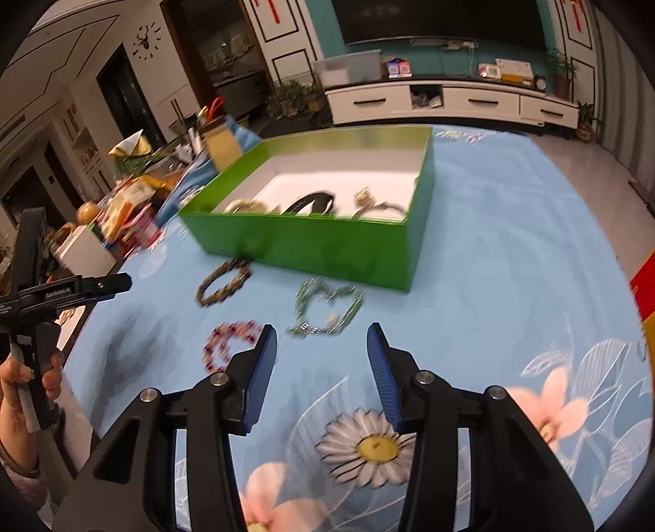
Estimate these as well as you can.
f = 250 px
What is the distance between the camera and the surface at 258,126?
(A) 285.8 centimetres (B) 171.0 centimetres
A

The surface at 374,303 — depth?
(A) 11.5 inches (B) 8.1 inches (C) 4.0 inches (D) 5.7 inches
B

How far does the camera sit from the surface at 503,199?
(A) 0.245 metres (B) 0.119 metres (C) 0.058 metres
A

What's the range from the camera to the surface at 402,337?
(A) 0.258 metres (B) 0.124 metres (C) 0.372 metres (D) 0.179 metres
D

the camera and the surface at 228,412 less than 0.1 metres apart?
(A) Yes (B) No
A

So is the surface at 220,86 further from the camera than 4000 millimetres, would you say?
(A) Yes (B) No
B

